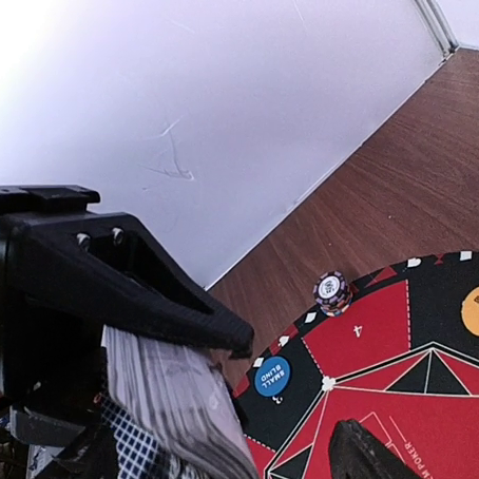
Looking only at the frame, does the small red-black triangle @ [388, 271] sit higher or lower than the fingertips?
higher
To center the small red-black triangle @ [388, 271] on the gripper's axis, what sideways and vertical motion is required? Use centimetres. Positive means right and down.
(+18.1, +7.4)
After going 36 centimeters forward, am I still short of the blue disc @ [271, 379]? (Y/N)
N
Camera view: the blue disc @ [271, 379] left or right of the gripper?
right
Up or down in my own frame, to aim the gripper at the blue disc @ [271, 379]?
down
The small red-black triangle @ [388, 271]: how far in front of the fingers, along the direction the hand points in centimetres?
25.3
